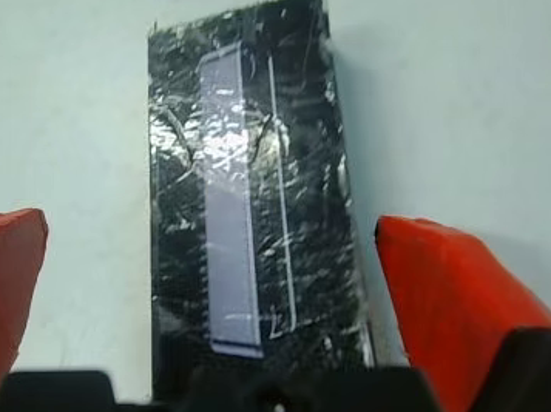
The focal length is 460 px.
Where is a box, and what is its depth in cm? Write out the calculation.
Location: (258, 278)
Opposite edges: (151, 205), (347, 179)
Apparent size = sqrt((347 - 151)^2 + (205 - 179)^2) = 198 px
Physical size ≈ 5.6 cm
Depth = focal length * physical size / apparent size = 460 * 5.6 / 198 = 13.0 cm
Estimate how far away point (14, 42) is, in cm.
18.6
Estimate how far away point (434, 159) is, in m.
0.137
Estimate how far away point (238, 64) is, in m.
0.139
